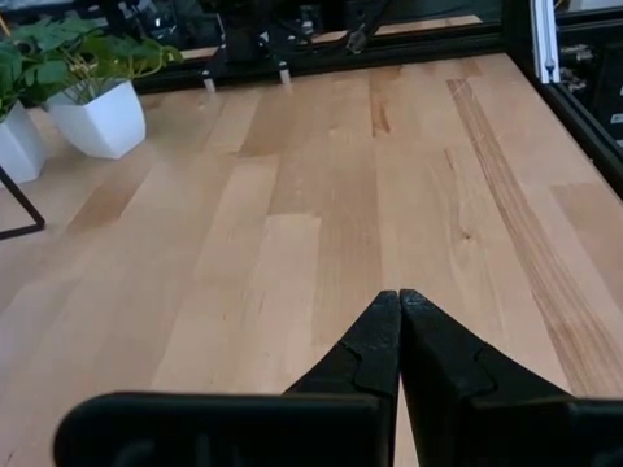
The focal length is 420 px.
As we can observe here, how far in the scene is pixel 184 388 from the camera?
0.251 meters

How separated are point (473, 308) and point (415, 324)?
0.194 m

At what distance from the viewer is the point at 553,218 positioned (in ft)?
0.987

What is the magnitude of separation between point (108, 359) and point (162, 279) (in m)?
0.069

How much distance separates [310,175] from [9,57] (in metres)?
0.299

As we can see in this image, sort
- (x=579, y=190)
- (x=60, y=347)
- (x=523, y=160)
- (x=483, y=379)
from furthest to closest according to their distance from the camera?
(x=523, y=160) > (x=579, y=190) > (x=60, y=347) > (x=483, y=379)

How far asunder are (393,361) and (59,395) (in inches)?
10.52

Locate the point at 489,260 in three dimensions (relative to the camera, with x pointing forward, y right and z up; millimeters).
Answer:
(282, 124, -19)

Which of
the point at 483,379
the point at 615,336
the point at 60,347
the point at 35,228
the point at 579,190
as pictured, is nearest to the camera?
the point at 483,379

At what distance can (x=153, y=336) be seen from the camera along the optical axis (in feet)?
0.936

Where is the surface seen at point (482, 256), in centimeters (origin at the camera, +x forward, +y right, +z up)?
(28.6, 12.0, -1.6)

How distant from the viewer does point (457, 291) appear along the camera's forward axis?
26.7 cm

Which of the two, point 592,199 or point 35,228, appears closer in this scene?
point 592,199

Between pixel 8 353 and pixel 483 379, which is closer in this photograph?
pixel 483 379

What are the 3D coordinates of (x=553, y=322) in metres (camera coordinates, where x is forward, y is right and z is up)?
(0.237, 0.144, -0.053)

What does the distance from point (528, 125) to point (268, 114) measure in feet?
0.960

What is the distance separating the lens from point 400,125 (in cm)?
44.4

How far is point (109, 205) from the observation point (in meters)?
0.417

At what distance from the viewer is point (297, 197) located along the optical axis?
14.79 inches

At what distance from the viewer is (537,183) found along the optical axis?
0.335m

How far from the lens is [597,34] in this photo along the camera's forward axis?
1.725 ft

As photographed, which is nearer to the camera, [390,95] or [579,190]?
[579,190]

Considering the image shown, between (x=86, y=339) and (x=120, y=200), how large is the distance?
0.168 m
